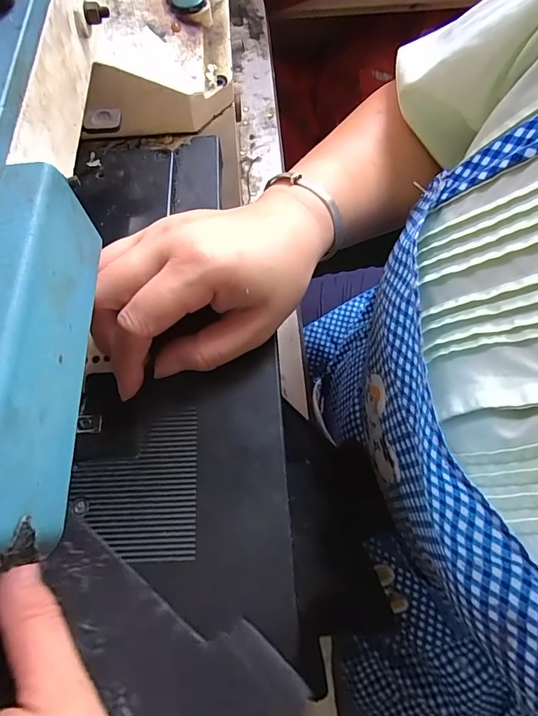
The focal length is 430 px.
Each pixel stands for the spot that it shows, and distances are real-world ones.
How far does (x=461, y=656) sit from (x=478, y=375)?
30.2 cm

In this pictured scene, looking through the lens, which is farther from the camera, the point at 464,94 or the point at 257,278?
the point at 464,94

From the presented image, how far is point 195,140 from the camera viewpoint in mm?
274

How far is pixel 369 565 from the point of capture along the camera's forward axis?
1.188 ft

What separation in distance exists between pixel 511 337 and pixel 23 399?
18.2 centimetres

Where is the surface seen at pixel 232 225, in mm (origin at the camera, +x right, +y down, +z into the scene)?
(-18, -65, 198)

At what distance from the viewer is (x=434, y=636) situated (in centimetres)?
40.8

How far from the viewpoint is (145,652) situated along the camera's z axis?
0.635 feet

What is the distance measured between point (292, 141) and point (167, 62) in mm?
915

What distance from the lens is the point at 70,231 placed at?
5.45 inches

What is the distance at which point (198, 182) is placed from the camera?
265 millimetres

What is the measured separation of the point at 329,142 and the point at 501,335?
0.582 ft

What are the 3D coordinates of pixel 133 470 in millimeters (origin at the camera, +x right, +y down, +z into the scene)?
(-66, 50, 216)

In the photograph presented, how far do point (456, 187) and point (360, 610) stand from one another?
300mm

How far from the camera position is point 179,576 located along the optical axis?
20.2cm

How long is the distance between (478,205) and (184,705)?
24.3cm

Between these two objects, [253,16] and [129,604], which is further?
[253,16]

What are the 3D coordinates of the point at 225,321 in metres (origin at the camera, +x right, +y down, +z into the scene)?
(-0.022, -0.020, 0.208)

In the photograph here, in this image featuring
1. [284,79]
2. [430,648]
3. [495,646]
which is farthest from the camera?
[284,79]

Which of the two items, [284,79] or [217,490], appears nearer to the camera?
[217,490]

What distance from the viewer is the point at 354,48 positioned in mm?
943

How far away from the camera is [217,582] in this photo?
0.660ft

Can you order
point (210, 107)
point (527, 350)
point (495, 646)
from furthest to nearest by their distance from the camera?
point (210, 107) → point (495, 646) → point (527, 350)
